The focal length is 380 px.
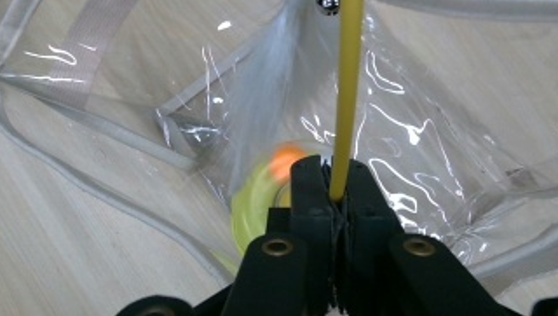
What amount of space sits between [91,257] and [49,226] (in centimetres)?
4.4

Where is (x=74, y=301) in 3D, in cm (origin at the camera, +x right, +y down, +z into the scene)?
(-16.2, 11.4, 30.3)

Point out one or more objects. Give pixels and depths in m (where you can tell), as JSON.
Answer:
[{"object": "white feather", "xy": [272, 77]}, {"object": "bag", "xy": [140, 86], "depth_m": 0.327}, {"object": "thin yellow wand", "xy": [346, 86]}]

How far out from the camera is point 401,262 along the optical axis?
6.7 centimetres

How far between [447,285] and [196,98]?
289mm

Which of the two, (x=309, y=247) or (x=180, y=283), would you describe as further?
(x=180, y=283)

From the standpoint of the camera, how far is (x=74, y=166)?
1.057ft

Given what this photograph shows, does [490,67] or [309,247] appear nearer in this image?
[309,247]

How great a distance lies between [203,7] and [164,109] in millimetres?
97

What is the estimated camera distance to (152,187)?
0.317m

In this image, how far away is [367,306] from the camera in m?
0.082

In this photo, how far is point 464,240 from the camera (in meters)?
0.296

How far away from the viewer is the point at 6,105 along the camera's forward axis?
33.4 centimetres

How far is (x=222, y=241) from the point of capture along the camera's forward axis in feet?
1.012

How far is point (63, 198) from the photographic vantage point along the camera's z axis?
0.316m

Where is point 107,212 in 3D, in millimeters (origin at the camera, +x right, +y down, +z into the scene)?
(-140, 44, 314)

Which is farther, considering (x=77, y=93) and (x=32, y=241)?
(x=32, y=241)

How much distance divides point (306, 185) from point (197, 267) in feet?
0.769
